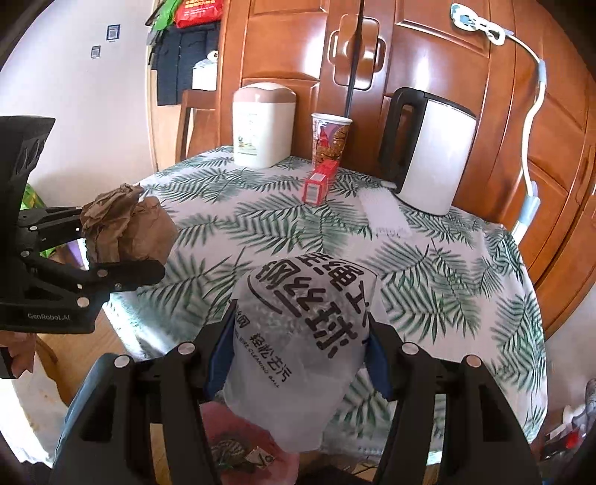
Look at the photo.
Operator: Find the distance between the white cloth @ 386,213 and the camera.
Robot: 33.9 cm.
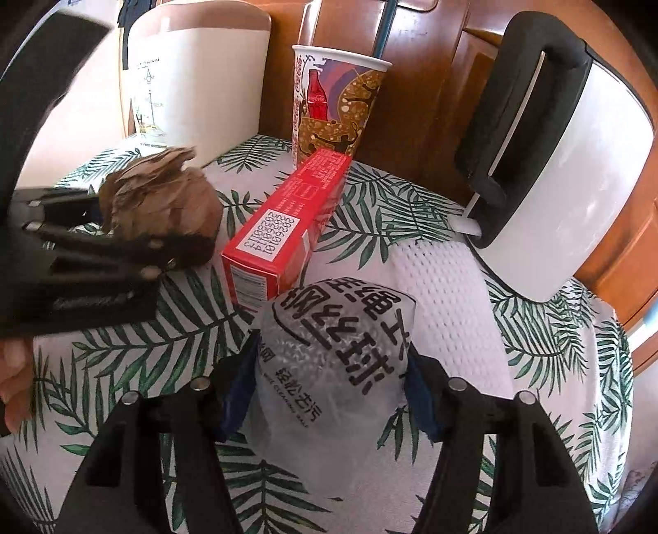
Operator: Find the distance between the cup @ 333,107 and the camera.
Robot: 17.3 cm.
